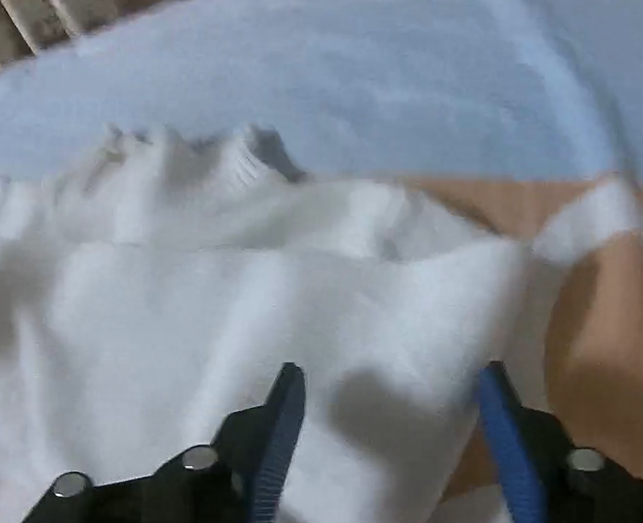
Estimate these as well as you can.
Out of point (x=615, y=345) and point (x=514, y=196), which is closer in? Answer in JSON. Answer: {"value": "point (x=615, y=345)"}
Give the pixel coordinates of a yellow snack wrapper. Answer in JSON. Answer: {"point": null}
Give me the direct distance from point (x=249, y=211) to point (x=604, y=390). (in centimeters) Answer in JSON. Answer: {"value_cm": 15.6}
